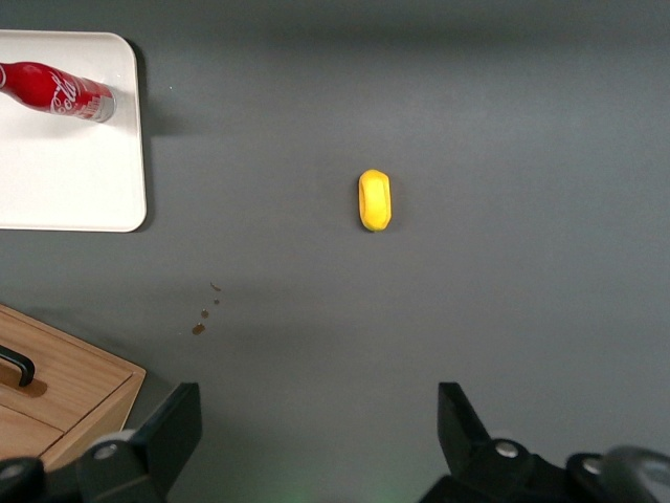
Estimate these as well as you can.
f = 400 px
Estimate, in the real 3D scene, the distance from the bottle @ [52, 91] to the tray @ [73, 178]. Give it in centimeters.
15.8cm
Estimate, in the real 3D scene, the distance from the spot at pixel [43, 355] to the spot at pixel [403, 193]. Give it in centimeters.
55.3cm
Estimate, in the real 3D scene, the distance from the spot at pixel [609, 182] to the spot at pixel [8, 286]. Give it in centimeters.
90.3cm
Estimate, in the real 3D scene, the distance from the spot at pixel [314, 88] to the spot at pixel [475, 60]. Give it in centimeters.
22.2cm
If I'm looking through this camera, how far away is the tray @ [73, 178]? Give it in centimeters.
57.3cm
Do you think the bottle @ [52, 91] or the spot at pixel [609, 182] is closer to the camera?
the bottle @ [52, 91]
